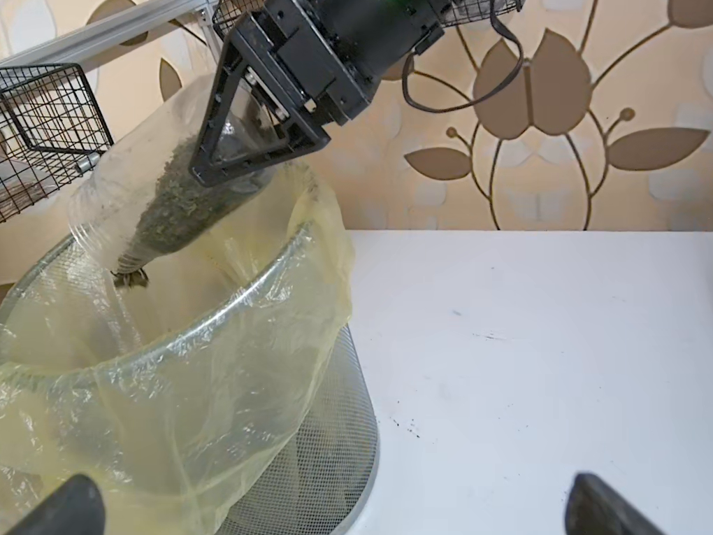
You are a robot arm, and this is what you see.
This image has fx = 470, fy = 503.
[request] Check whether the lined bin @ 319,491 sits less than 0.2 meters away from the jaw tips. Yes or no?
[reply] No
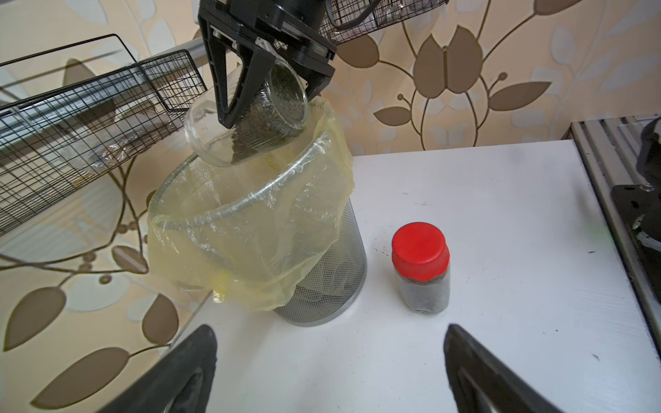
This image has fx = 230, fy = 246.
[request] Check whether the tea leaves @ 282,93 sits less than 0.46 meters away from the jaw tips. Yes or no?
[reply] Yes
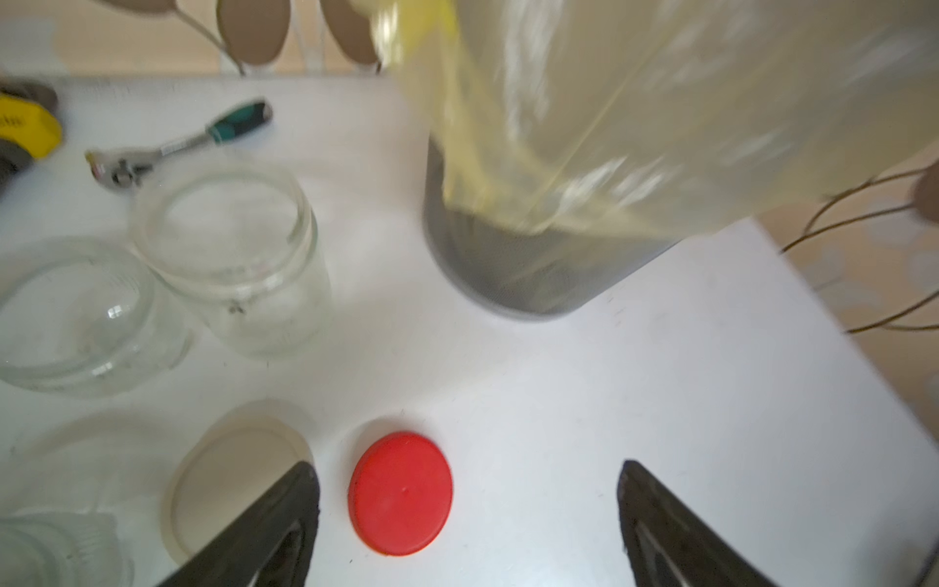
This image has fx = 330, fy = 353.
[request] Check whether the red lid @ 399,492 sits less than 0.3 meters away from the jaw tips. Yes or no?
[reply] Yes
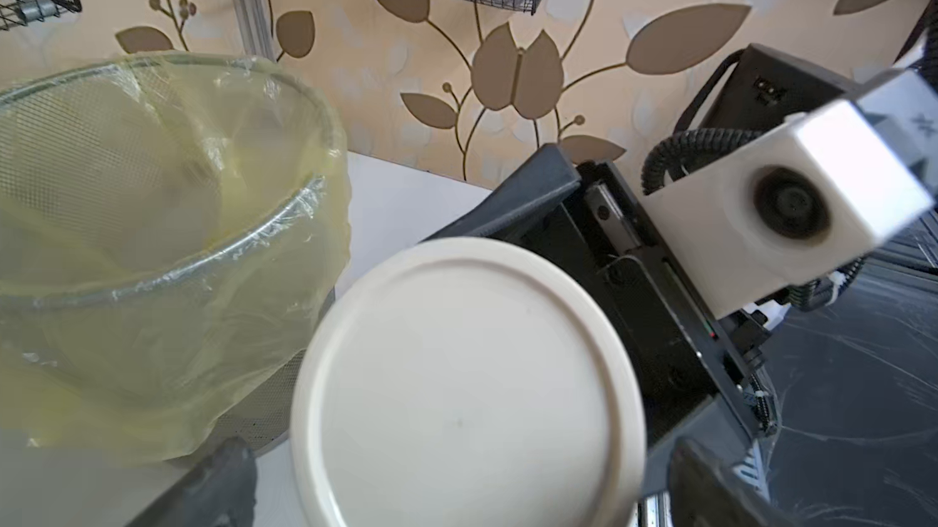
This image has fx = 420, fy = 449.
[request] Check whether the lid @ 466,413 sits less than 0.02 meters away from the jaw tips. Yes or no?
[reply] Yes
